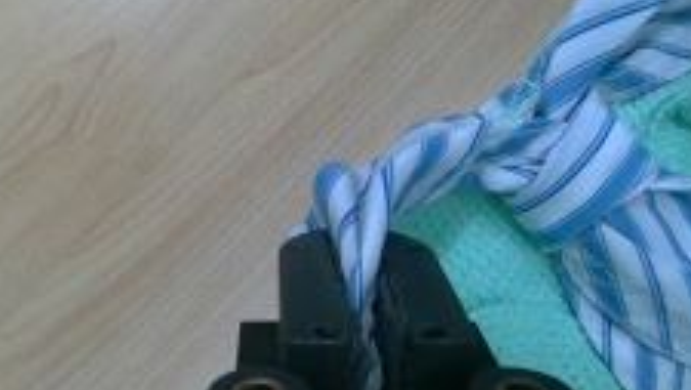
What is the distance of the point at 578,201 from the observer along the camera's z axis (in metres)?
0.102

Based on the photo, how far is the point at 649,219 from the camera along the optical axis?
10.7cm

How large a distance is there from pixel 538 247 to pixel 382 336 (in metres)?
0.037

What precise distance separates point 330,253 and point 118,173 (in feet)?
0.449

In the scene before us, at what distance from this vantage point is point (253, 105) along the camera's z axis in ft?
0.730

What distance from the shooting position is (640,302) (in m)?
0.106

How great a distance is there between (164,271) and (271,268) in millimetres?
32

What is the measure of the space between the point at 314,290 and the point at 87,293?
0.428 ft

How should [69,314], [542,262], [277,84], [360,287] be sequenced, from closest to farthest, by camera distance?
[360,287] → [542,262] → [69,314] → [277,84]

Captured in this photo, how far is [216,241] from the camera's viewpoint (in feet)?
0.654

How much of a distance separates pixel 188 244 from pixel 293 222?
0.107 ft

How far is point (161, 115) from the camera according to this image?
0.724 ft

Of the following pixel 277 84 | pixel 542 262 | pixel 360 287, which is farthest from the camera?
pixel 277 84

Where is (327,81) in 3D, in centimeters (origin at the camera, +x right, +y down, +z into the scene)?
(-0.7, -3.8, 22.7)

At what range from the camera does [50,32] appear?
0.237 meters

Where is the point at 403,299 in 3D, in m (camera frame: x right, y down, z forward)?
(0.007, 0.013, 0.082)

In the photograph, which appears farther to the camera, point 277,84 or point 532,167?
point 277,84

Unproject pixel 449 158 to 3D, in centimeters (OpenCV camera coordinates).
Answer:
(1.4, -0.5, 9.7)

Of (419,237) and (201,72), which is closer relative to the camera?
(419,237)

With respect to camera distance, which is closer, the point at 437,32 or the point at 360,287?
the point at 360,287

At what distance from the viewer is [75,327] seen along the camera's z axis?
0.610ft

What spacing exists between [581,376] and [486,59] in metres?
0.145

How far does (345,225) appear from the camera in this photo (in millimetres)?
93
